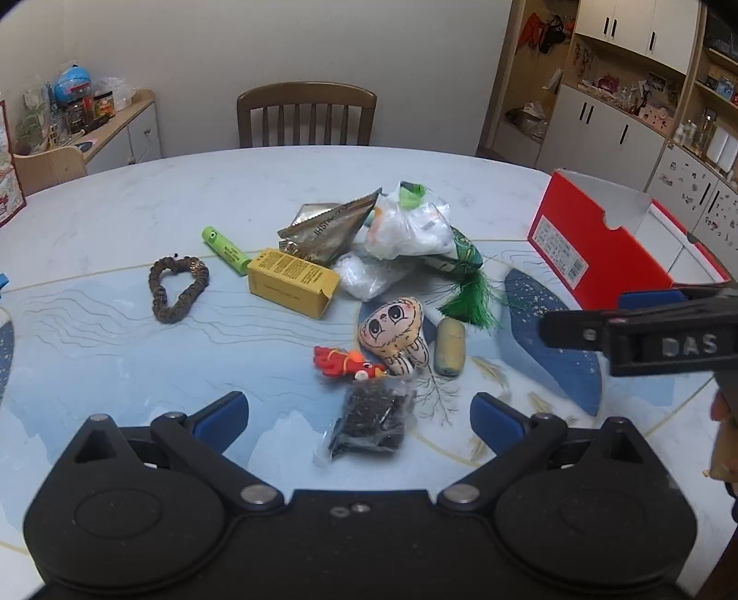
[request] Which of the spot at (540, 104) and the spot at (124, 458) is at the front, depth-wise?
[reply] spot at (124, 458)
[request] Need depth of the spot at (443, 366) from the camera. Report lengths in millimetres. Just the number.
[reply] 253
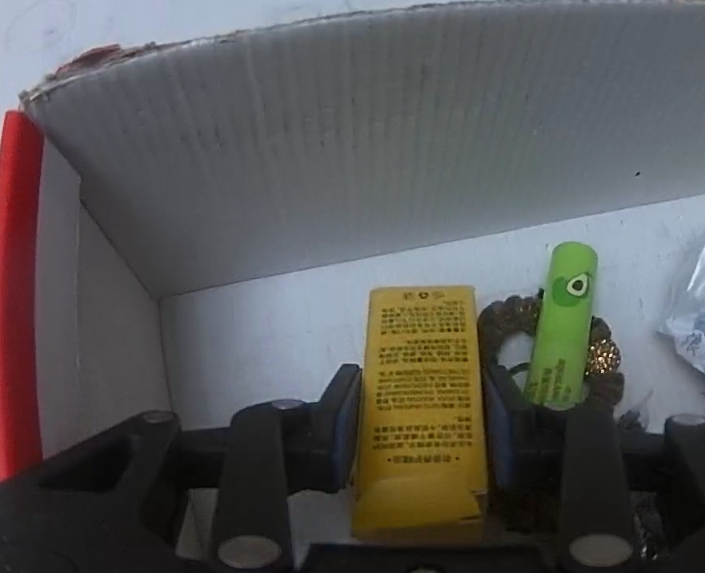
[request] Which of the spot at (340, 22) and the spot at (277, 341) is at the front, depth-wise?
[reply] spot at (340, 22)
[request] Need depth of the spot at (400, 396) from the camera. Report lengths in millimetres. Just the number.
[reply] 144
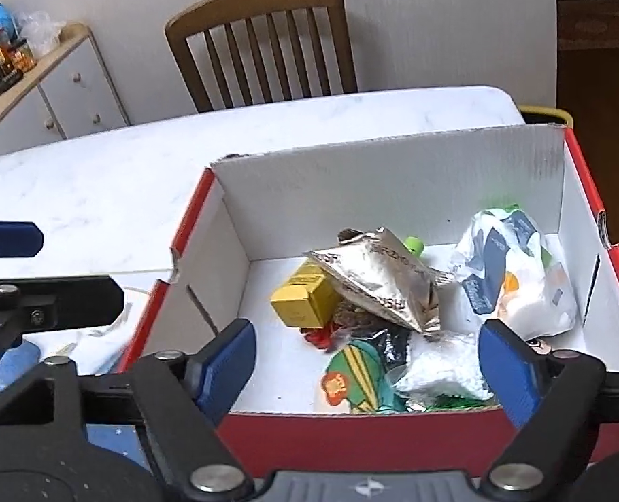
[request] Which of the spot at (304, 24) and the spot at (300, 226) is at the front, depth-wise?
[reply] spot at (300, 226)
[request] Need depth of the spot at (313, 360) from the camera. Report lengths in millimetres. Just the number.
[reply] 373
